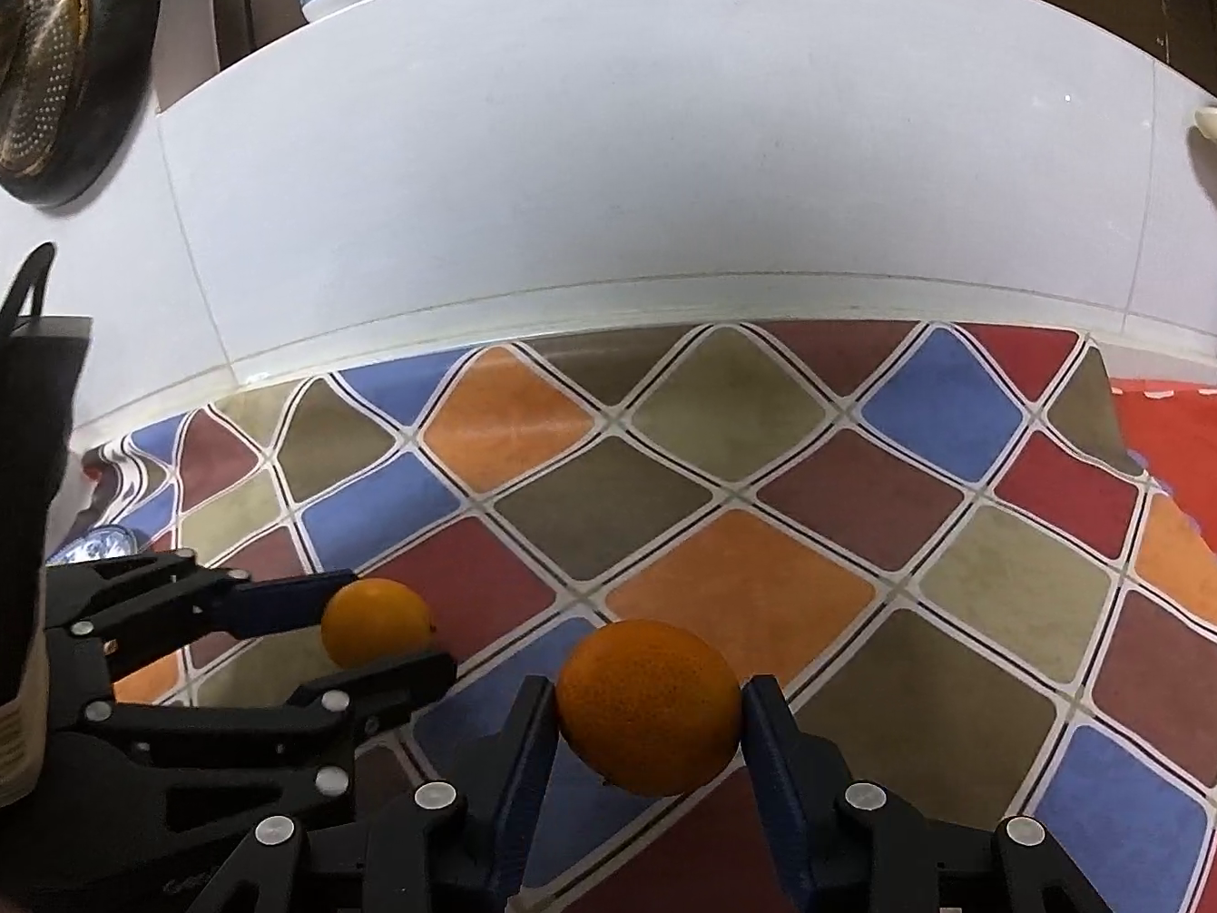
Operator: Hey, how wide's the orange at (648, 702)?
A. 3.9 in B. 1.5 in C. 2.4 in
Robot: B
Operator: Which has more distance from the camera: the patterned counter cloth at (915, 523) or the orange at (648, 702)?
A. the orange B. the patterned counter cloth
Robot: B
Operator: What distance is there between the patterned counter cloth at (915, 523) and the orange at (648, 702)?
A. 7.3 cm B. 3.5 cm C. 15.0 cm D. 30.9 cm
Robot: C
